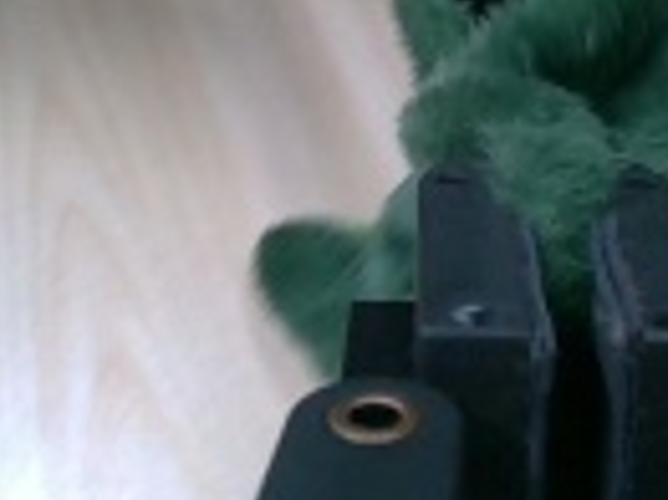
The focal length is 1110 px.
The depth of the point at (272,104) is 26 centimeters.
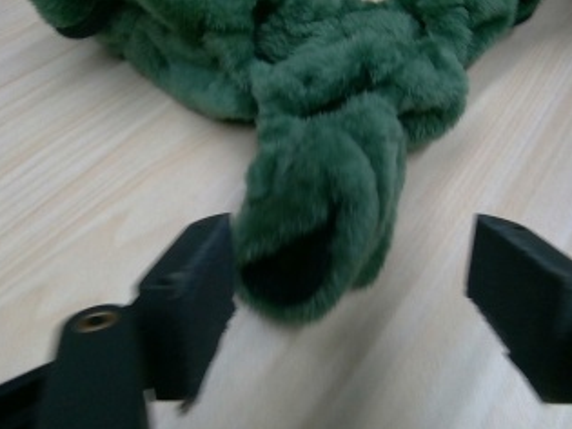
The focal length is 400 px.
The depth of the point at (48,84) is 21 centimeters.
